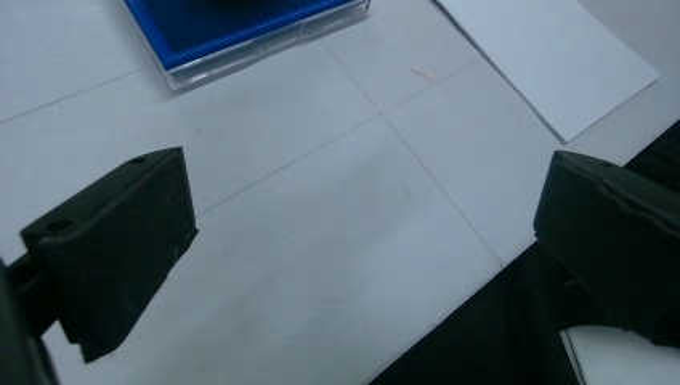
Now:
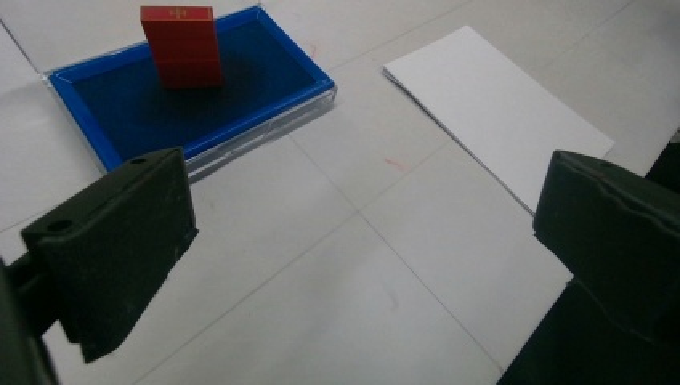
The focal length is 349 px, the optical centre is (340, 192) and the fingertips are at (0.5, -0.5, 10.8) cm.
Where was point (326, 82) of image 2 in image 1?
out of view
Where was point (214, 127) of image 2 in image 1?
[251, 21]
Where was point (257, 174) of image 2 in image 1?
[289, 71]
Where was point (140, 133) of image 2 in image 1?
[184, 22]
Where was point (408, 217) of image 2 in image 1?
[429, 123]
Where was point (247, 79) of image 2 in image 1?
out of view
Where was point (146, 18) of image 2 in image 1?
out of view
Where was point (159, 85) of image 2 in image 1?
out of view
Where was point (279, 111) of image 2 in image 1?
[314, 12]
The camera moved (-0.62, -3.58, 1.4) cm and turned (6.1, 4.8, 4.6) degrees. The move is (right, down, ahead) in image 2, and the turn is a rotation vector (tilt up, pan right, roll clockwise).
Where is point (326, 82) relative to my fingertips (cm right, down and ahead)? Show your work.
In image 1: out of view, so can't triangulate
Depth by eye ≈ 21.5 cm
Right of the camera = (x - centre x) · depth / focal length = (326 - 340) · 21.5 / 349 = -0.9 cm
Down from the camera = (y - centre y) · depth / focal length = (82 - 192) · 21.5 / 349 = -6.8 cm
Offset = (right, down, depth) - fingertips = (-0.9, -6.8, 21.5) - (0.5, -0.5, 10.8) = (-1.4, -6.3, 10.7) cm
Between the fingers? no
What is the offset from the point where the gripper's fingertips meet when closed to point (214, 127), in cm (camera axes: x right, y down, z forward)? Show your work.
In image 1: (251, 21)
Lens distortion: small
With the camera's turn undone = (251, 21) rotated by (-6.1, -4.8, -4.6) degrees = (212, 70)
Shift in y = 70 - 127 = -57 px
Pixels from centre = 70 - 192 = -122 px
Depth = (focal length · move down - pixels from centre · move ahead) / shift = (349 · (-3.58) - (-122) · 1.4) / (-57) = (-1249.42 - (-170.8)) / (-57) = -1078.62 / (-57) = 18.9 cm
Right of the camera = (x - centre x) · depth / focal length = (214 - 340) · 18.9 / 349 = -6.8 cm
Down from the camera = (y - centre y) · depth / focal length = (127 - 192) · 18.9 / 349 = -3.5 cm
Offset = (right, down, depth) - fingertips = (-6.8, -3.5, 18.9) - (0.5, -0.5, 10.8) = (-7.3, -3.0, 8.1) cm
Between the fingers? no
